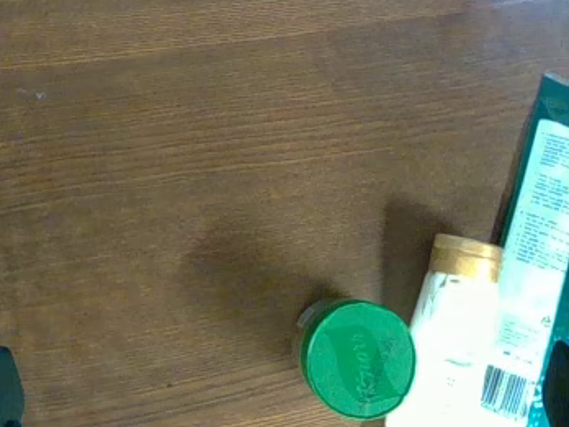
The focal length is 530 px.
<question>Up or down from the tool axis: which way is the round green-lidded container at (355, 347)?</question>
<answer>Down.</answer>
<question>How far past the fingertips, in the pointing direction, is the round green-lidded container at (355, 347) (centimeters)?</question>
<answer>About 16.5 centimeters.</answer>
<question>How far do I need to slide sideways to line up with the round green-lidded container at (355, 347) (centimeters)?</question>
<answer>Right: 4.1 centimeters.</answer>
